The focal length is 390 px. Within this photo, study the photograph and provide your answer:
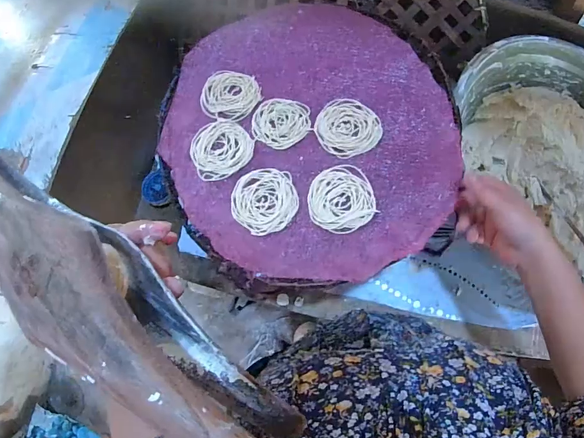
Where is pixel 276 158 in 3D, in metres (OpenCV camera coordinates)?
(-0.019, -0.072, 0.463)

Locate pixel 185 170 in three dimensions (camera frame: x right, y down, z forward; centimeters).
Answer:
(-13.2, -5.9, 47.2)

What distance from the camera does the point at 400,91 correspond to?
459 millimetres

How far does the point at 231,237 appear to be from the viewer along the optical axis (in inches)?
17.23

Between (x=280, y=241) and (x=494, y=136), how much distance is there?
17.81 inches

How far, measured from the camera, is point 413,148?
43.8 cm

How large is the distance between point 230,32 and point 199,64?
2.58 inches

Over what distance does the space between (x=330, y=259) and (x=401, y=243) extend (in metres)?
0.077

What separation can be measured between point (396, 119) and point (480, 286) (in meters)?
0.321

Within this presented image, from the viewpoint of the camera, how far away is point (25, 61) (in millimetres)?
557

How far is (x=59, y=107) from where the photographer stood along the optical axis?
50.4 centimetres

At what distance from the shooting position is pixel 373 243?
1.337ft

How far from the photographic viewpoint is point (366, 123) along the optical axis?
1.487 feet

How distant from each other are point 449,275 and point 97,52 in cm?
66.2

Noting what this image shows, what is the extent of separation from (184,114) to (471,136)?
1.552ft

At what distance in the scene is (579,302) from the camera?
0.302 metres

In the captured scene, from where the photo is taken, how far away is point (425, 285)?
1.956 ft

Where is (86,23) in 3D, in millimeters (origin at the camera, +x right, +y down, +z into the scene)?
(-358, -332, 551)
